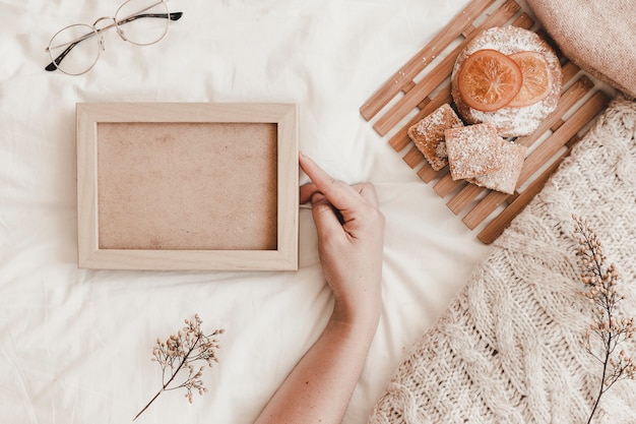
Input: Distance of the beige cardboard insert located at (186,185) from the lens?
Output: 83.7cm.
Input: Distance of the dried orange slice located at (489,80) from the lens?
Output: 82.4cm.
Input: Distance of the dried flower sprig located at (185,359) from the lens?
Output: 84.7cm.
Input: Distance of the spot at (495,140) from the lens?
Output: 83.1cm.
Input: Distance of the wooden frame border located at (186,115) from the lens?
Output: 83.0cm.
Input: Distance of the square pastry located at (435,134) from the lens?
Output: 85.3cm.
